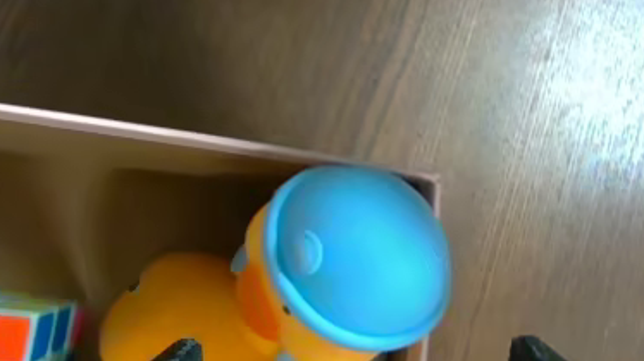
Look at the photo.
> For the log: distance between the point at (588, 140) and the point at (167, 291)? (Unit: cm)
approx. 22.3 centimeters
> In this picture, how far from the camera is the point at (355, 48)? (Unit: cm)
approx. 28.0 centimeters
> If I'm looking through this camera, how far away is the point at (167, 291)? (Unit: cm)
approx. 20.6 centimeters
> How far apart, point to point, are the point at (355, 48) and the point at (295, 105)? (Unit: cm)
approx. 4.3 centimeters
> How far from the camera would you say the point at (588, 140) is? (Unit: cm)
approx. 28.9 centimeters
> Distance from camera to the point at (355, 253): does it exceed 30 centimeters? Reply YES or NO.
NO
